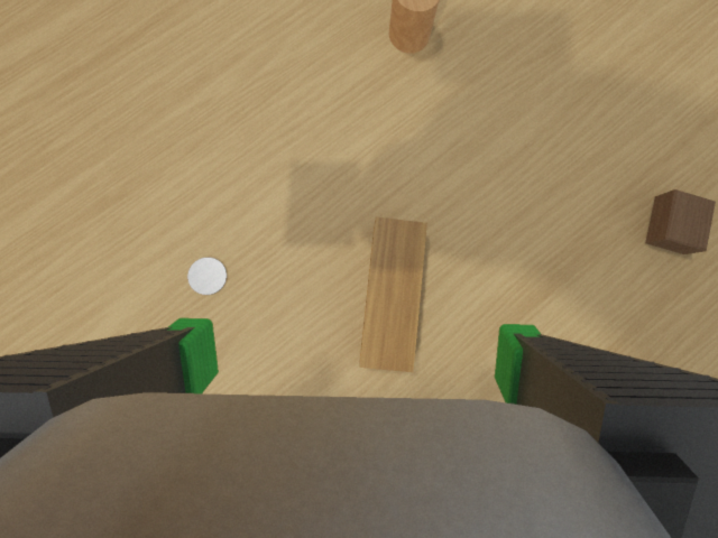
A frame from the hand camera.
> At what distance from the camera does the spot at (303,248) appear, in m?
The depth is 0.257 meters.
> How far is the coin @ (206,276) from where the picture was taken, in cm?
Roughly 25.3 centimeters.
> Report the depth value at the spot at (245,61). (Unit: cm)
Its depth is about 26.8 centimeters.
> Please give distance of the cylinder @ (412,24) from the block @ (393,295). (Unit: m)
It comes to 0.163 meters.
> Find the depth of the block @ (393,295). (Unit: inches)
Approximately 9.0 inches.
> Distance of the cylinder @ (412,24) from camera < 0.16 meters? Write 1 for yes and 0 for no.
0
